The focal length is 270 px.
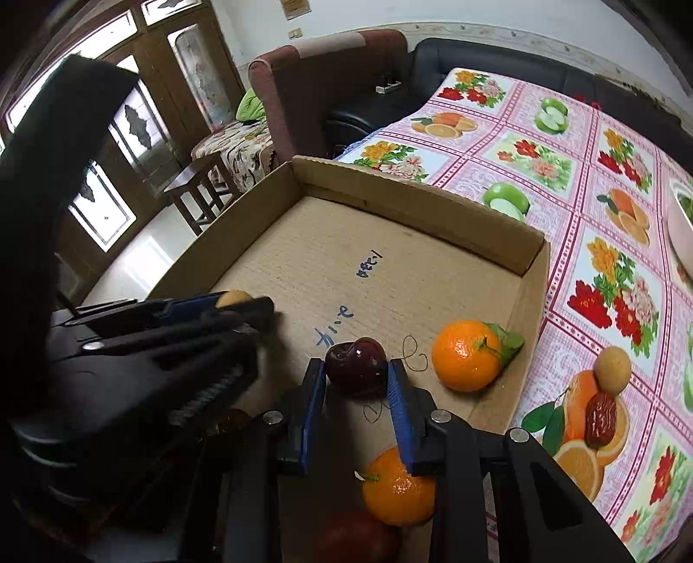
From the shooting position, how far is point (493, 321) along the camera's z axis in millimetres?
137

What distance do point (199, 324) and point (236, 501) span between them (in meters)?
0.06

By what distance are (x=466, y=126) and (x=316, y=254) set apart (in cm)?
26.5

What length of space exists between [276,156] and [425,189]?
133.1 centimetres

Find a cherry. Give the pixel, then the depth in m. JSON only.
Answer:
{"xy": [355, 366], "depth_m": 0.111}

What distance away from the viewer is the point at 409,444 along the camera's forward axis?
68mm

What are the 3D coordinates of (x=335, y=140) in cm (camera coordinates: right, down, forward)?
(-8.9, -75.9, 112.9)

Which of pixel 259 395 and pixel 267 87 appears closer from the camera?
pixel 259 395

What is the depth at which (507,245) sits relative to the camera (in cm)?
14.2

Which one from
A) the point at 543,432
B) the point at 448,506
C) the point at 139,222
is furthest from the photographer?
the point at 139,222

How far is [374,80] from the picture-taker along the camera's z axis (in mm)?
1086

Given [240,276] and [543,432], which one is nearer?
[543,432]

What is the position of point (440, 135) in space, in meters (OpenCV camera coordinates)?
(0.100, -0.188, 0.256)

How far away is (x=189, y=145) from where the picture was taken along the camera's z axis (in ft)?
6.93

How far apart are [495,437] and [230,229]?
0.675ft

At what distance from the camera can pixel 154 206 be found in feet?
7.00

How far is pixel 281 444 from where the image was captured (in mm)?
67

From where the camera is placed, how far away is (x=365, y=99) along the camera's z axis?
105.6cm
